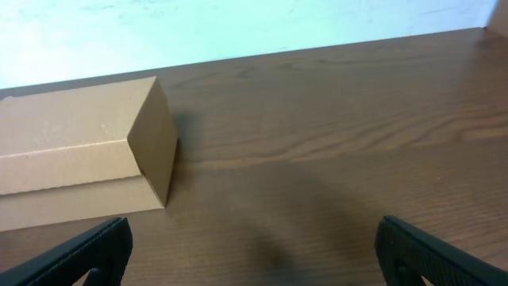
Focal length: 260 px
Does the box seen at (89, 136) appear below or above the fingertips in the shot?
In the shot, the box seen at (89, 136) is above the fingertips.

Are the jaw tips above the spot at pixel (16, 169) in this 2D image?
No.

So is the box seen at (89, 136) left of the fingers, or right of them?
In this image, the box sits on the gripper's left.

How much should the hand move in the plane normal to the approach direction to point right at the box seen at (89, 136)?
Aligning the claw with the box seen at (89, 136) in the tool frame takes 5.9 inches left and 0.8 inches down.

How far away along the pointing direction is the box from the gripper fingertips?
Ignoring sideways offset, the box is ahead of the fingertips along the approach axis by 5.6 inches.

